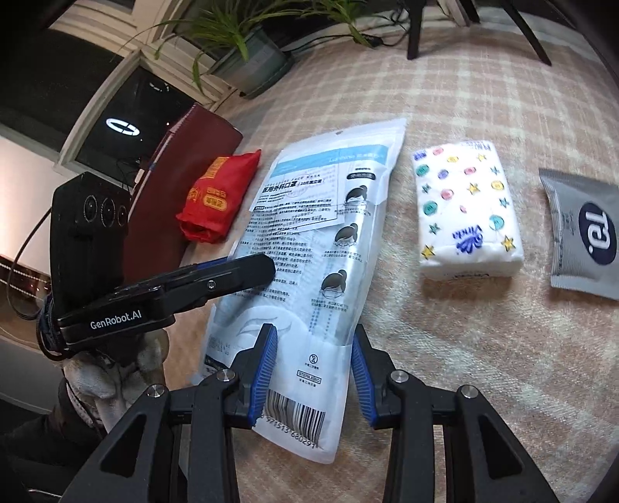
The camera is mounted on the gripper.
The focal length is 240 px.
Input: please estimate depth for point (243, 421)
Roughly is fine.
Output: Point (243, 421) sits about 0.06 m away.
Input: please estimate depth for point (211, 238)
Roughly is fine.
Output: Point (211, 238) sits about 0.25 m away.
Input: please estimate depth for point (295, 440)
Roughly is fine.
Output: Point (295, 440) sits about 0.10 m away.
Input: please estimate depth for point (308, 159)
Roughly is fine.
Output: Point (308, 159) sits about 0.18 m away.
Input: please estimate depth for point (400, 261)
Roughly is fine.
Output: Point (400, 261) sits about 0.14 m away.
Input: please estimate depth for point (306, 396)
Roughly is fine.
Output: Point (306, 396) sits about 0.11 m away.
